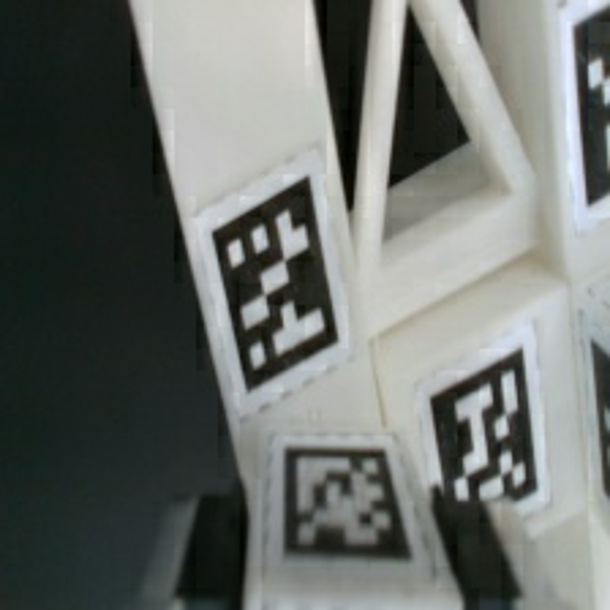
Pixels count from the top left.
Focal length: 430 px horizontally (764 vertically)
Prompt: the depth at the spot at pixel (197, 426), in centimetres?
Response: 18.7

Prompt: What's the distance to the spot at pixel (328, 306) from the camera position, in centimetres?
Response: 9.9

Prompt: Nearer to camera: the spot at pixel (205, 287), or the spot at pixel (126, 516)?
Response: spot at pixel (205, 287)

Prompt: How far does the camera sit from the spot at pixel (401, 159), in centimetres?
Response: 17.2

